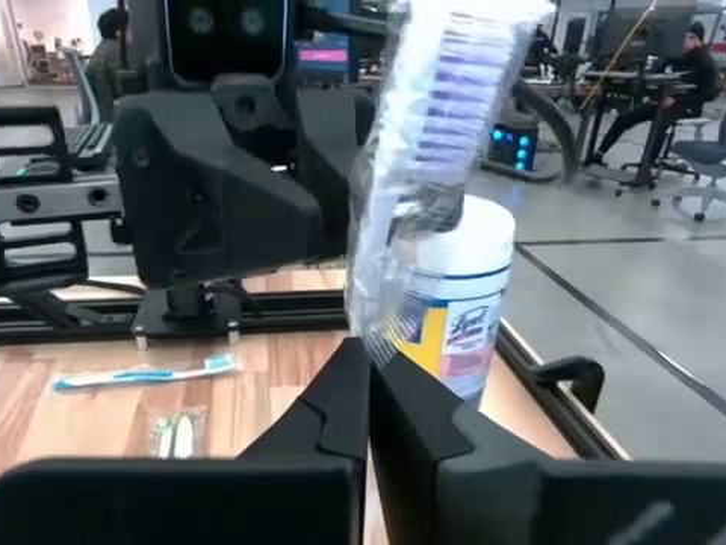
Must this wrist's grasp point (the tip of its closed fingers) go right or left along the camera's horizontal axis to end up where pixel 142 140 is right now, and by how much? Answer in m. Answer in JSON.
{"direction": "left", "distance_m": 0.067}

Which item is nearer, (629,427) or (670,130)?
(629,427)

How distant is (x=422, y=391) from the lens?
0.259 feet

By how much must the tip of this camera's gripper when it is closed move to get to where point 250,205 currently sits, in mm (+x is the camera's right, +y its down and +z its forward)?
(-30, -36, 17)

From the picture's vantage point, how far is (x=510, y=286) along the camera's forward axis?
8.889ft

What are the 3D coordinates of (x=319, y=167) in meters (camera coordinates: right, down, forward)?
(-0.013, -0.032, 0.147)

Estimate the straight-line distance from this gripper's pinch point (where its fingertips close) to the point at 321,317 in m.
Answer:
0.505

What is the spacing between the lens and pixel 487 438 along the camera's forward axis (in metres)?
0.064

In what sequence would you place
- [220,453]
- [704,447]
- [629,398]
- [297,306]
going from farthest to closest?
[629,398], [704,447], [297,306], [220,453]

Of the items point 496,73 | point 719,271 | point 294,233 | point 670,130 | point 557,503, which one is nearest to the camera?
point 557,503

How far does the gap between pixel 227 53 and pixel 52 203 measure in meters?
0.085

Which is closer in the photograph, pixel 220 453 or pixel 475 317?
pixel 475 317

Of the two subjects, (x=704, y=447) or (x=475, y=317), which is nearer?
(x=475, y=317)

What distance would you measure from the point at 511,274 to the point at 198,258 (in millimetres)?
2838

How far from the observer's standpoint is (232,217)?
0.133 m

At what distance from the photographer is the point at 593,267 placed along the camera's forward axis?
300.3cm

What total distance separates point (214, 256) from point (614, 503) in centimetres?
12.8

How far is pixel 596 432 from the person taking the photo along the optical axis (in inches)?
18.08

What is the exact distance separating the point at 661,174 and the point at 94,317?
5.152 m

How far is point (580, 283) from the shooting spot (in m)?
2.799

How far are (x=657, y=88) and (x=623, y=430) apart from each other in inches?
140.20

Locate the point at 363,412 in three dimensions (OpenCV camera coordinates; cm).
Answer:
(0.0, 2.0, 7.1)

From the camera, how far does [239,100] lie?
0.180 metres

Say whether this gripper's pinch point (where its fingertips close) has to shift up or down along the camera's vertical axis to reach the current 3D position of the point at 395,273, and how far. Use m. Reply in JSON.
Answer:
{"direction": "up", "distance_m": 0.019}

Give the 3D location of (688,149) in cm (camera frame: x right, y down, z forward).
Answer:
(242.2, -92.2, 388.2)

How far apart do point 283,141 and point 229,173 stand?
64 mm

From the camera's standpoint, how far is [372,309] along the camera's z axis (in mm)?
103
